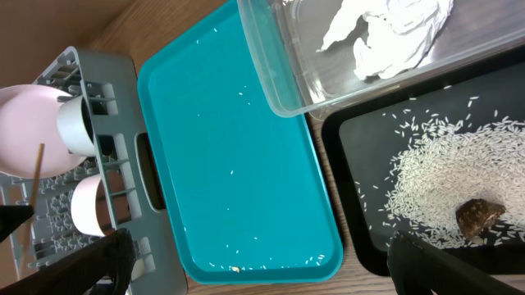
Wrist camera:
Relative to where the gripper currently aims, the shallow black rectangular plastic tray @ (500, 70) lies two hundred twenty-eight millimetres to the right and thirty-three millimetres up.
For the fingers to line up with the teal tray @ (248, 207), the hand should shift nineteen millimetres to the left.
From the viewpoint of this photo, the teal tray @ (248, 207) is four hundred twelve millimetres away.
